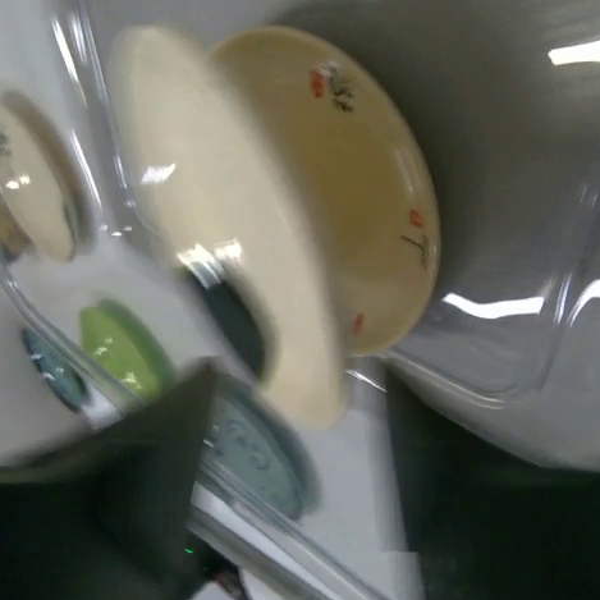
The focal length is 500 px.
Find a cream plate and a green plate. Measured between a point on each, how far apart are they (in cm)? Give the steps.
Cream plate: at (344, 137), depth ~ 19.8 cm
Green plate: at (117, 338), depth ~ 48.4 cm
Offset across the image ~ 22.7 cm
Depth offset = 48.4 - 19.8 = 28.6 cm
Distance = sqrt(offset across the image**2 + depth offset**2) = sqrt(22.7**2 + 28.6**2) = 36.5 cm
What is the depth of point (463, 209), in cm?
19.7
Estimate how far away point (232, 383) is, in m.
0.400
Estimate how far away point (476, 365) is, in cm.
23.0
